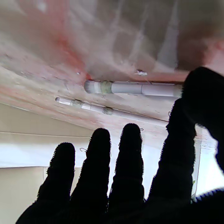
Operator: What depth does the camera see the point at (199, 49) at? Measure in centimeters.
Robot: Somewhere near 7.6 centimeters.
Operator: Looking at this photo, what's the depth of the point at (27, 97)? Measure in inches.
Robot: Depth: 11.5 inches.
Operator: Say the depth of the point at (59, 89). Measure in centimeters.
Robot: Depth: 20.2 centimeters.
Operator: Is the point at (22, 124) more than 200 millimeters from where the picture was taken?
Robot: yes
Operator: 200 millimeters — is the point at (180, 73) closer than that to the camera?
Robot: yes
